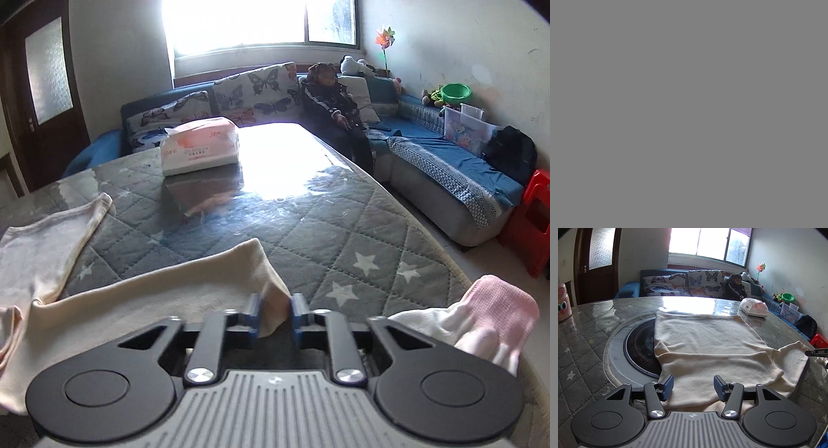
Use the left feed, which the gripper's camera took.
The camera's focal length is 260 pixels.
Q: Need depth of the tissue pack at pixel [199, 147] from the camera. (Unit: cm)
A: 34.7
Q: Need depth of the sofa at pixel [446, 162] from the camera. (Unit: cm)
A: 111.1
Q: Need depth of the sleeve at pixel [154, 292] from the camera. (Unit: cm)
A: 16.2
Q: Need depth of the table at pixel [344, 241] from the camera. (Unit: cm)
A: 22.3
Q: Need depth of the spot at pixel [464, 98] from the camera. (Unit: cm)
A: 119.7
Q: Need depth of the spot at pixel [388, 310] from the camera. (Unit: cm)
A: 16.4
